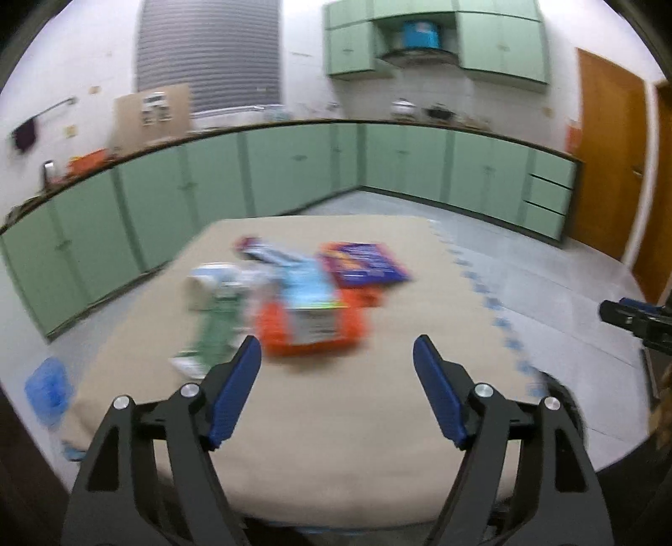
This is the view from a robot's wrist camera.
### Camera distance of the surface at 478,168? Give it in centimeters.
~177.1 centimeters

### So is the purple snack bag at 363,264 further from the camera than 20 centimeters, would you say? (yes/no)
yes

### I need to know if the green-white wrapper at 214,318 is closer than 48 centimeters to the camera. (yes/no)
yes

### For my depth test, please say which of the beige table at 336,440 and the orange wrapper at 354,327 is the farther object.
the orange wrapper

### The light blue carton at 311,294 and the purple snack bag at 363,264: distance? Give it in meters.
~0.119 meters

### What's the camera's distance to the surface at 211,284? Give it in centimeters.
~31.3 centimeters

